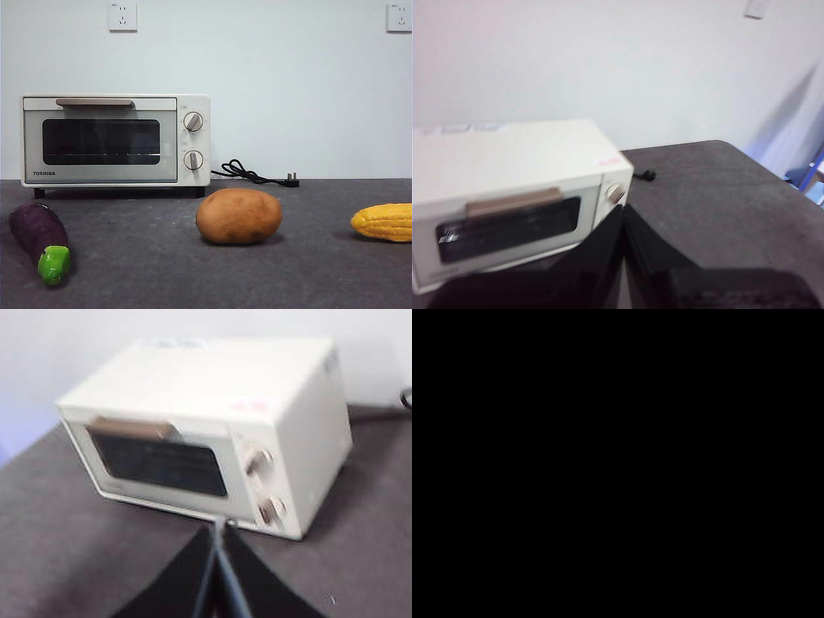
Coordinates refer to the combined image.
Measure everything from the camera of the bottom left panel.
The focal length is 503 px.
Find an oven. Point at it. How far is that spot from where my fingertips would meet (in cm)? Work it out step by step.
Where the fingertips would meet: at (218, 537), depth: about 13.4 cm
Oven: at (210, 430), depth: about 59.5 cm
Ahead = object depth - fingertip depth = 59.5 - 13.4 = 46.1 cm
Right of the fingertips: about -1.0 cm
Down from the fingertips: about -3.7 cm
Straight-line distance = sqrt(ahead^2 + right^2 + down^2) = sqrt(46.1^2 + (-1.0)^2 + (-3.7)^2) = 46.3 cm
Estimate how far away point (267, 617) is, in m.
0.084
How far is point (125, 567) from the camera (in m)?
0.710
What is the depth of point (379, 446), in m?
0.783
